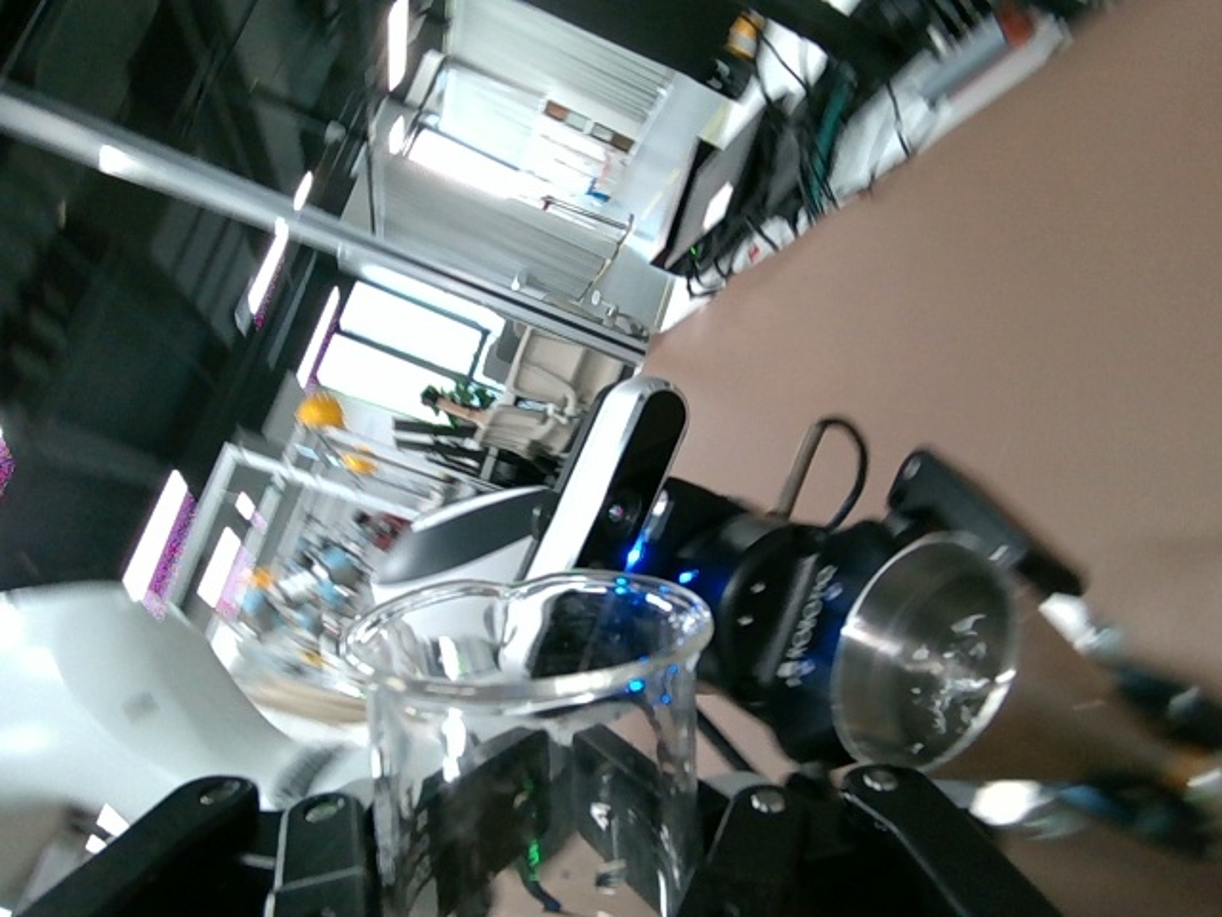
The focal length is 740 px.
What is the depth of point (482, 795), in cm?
9.6
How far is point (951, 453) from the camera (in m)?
0.47
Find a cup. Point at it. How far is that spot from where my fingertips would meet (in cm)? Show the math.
Where the fingertips would meet: at (567, 730), depth ≈ 16.4 cm
Cup: at (531, 705), depth ≈ 9.3 cm
Ahead = object depth - fingertip depth = 9.3 - 16.4 = -7.1 cm
Right of the fingertips ≈ 0.0 cm
Down from the fingertips ≈ -2.9 cm
Distance = sqrt(ahead^2 + right^2 + down^2) = sqrt((-7.1)^2 + 0.0^2 + (-2.9)^2) = 7.7 cm
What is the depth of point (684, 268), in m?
1.19
